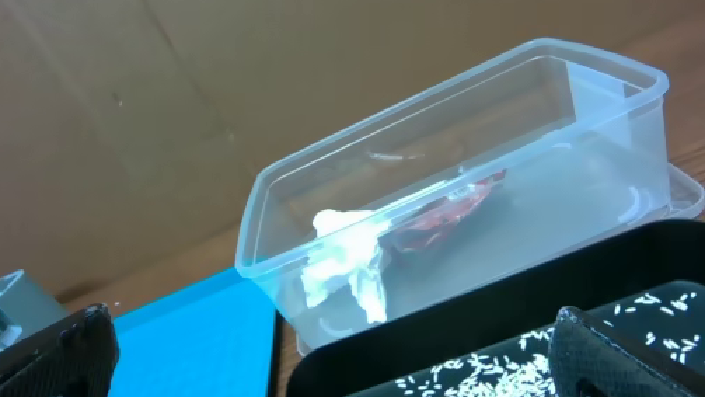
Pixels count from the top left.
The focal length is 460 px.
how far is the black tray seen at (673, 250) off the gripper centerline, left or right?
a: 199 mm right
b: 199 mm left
a: 199 mm right
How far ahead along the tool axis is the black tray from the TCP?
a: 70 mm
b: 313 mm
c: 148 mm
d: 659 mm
c: 148 mm
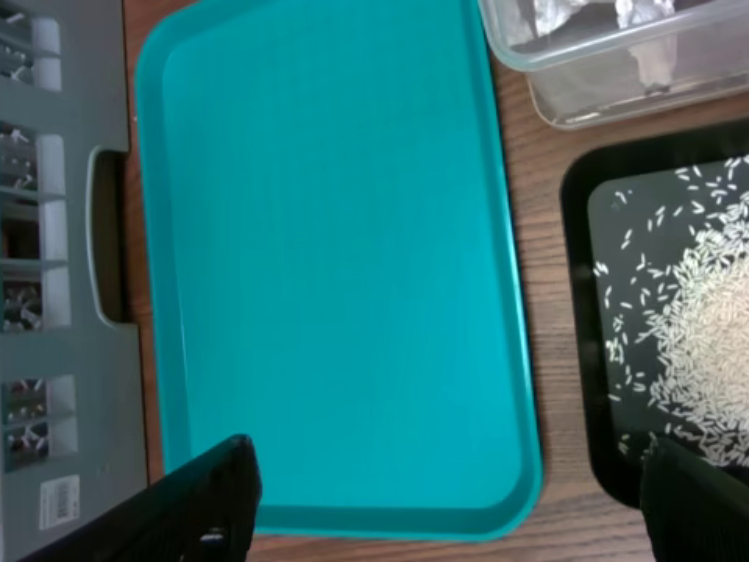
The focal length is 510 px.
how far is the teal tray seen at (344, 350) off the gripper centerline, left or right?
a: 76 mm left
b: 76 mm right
a: 76 mm left
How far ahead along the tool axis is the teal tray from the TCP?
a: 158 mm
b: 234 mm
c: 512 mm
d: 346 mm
b: 234 mm
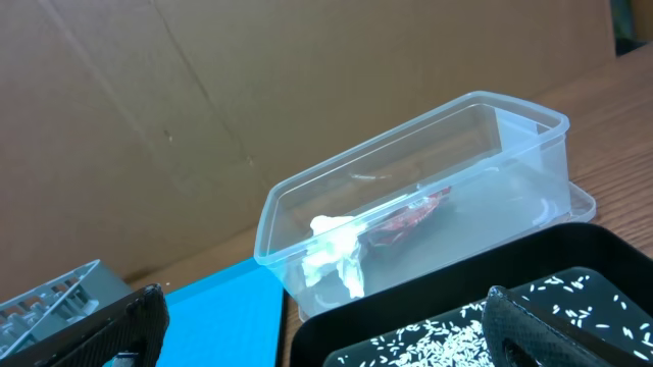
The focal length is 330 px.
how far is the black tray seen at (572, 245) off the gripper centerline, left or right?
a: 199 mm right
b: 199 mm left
a: 199 mm right
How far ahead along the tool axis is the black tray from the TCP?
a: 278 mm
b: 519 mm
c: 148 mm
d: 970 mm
c: 148 mm
